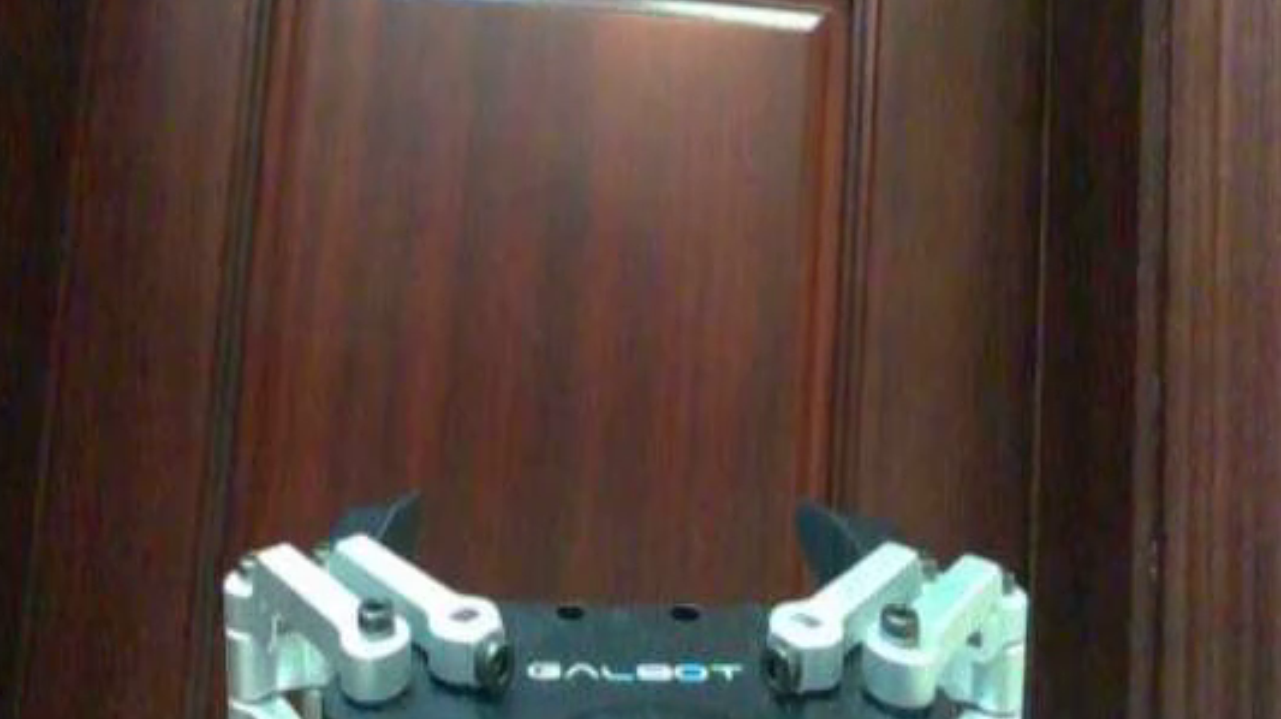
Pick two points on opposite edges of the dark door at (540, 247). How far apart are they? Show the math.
Physical span ≈ 67.6 cm
Opposite edges: (70, 234), (1036, 262)
Apparent span = √((1036 - 70)² + (262 - 234)²) = 966 px
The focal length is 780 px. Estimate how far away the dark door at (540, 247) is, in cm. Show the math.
Distance from the camera = focal length × physical span / apparent span = 780 × 67.6 / 966 = 54.6 cm
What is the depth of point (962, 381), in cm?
53.4
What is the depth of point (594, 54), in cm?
55.6
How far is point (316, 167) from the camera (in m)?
0.554
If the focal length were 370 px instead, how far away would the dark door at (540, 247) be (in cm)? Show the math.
Distance from the camera = focal length × physical span / apparent span = 370 × 67.6 / 966 = 25.9 cm
